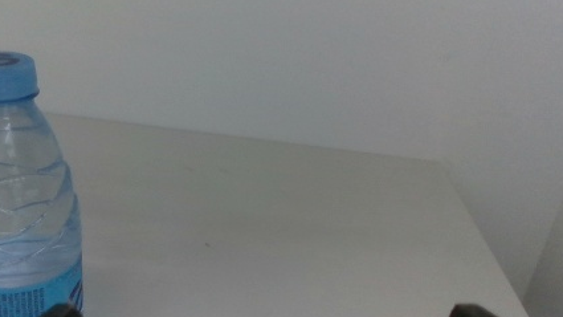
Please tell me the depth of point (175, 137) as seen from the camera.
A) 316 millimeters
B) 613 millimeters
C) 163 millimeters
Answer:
B
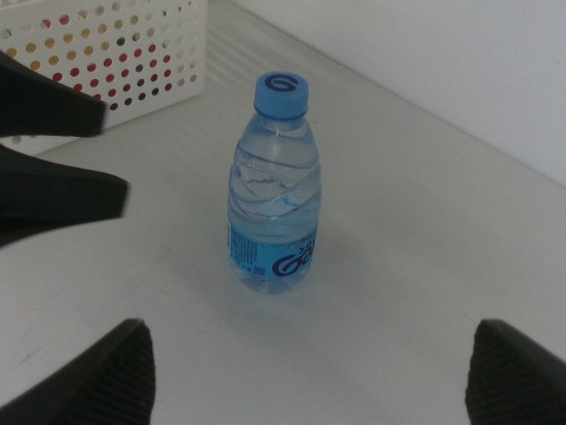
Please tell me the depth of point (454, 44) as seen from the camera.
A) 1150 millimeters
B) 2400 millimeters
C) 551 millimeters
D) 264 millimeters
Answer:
C
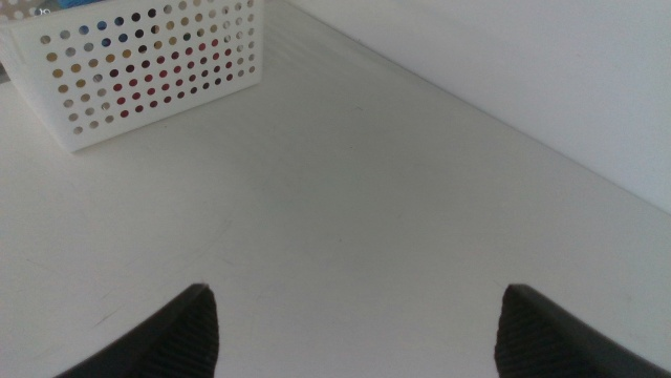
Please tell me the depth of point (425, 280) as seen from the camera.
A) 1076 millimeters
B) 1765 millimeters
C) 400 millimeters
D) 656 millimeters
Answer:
C
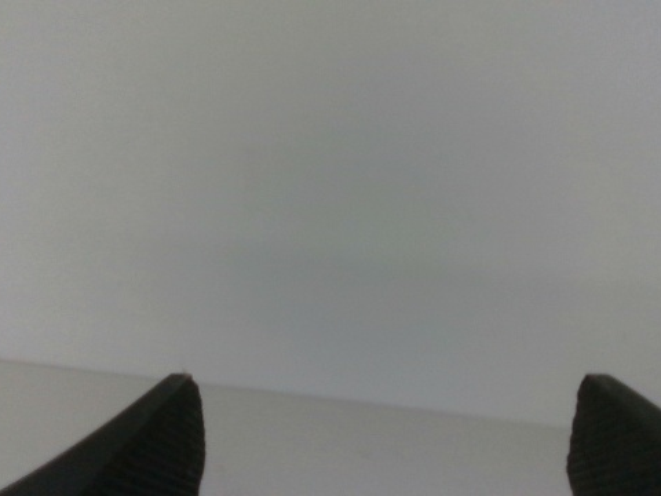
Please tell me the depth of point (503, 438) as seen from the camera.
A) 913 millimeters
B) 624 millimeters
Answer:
B
